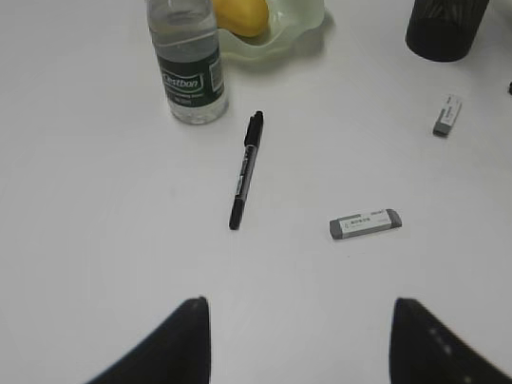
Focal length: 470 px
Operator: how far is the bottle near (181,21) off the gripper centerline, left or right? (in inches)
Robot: Roughly 3.8 in left for the bottle near (181,21).
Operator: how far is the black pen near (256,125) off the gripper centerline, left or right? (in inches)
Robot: Roughly 1.6 in left for the black pen near (256,125).
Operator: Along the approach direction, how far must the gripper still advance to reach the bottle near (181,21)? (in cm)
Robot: The bottle near (181,21): 31.6 cm.
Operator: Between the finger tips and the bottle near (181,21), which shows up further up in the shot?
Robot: In the shot, the bottle near (181,21) appears further up.
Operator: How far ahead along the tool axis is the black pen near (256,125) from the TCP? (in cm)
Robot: About 36.5 cm, forward only.
